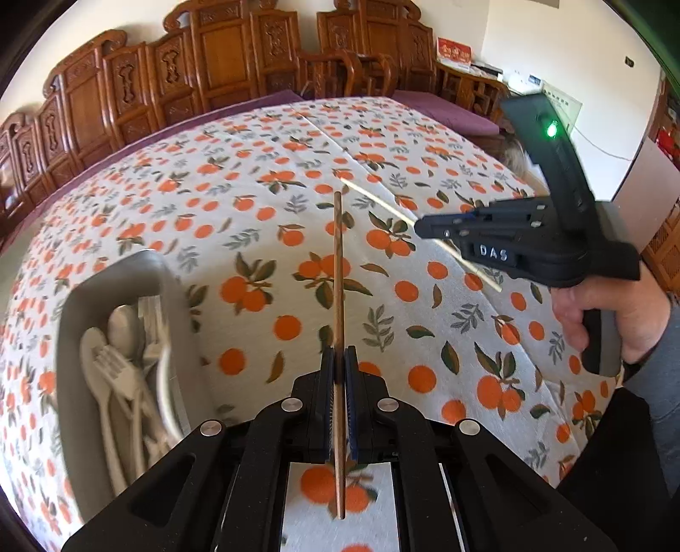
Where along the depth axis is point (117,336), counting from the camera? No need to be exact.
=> approximately 152 mm
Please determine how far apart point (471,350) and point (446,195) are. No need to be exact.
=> approximately 209 mm
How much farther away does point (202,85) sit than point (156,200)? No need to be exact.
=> approximately 474 mm
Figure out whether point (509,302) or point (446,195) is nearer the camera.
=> point (509,302)
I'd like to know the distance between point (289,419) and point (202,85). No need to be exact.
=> approximately 1296 mm
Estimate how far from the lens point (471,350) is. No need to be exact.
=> approximately 185 mm
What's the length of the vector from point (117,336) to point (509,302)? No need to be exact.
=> approximately 349 mm
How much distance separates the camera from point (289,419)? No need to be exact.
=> approximately 68 mm
